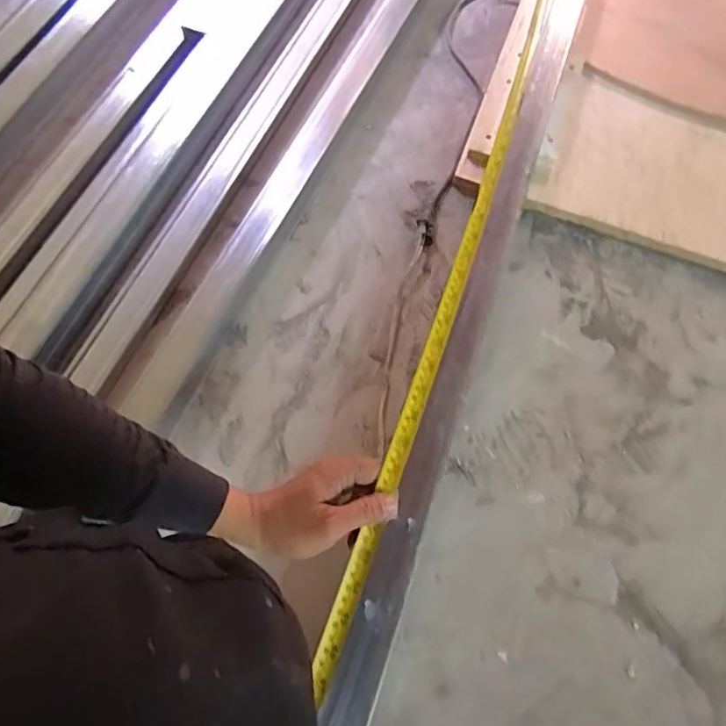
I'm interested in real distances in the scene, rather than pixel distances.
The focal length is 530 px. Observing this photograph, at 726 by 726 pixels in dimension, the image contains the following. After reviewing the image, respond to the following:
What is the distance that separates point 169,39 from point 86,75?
0.144 m

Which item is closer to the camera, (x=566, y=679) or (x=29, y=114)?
(x=566, y=679)

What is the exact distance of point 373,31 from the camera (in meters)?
0.844

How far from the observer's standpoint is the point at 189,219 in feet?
2.424

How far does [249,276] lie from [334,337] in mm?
146

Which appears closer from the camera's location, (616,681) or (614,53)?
(616,681)

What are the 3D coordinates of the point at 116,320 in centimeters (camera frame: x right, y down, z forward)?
(-31.0, -5.4, 67.6)

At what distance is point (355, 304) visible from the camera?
0.715m

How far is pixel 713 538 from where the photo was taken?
0.605 meters

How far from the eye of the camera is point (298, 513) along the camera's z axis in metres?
0.429

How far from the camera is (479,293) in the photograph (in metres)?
0.626

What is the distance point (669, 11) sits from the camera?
0.929 m

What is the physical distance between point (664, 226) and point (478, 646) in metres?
0.629

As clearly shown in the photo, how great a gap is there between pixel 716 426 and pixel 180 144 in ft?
2.692

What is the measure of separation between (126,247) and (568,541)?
2.172ft

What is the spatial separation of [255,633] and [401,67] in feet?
2.985

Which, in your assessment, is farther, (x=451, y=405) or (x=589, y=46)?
(x=589, y=46)

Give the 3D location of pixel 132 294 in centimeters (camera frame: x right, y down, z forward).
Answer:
(-29.7, -9.0, 69.0)

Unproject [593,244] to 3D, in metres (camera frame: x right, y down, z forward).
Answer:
(0.341, -0.176, 0.758)

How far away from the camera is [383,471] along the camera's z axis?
468 millimetres

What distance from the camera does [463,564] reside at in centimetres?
59.9

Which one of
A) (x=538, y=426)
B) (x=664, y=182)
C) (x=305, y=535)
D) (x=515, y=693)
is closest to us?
(x=305, y=535)

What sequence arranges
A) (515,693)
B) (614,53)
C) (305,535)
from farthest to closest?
(614,53) > (515,693) > (305,535)
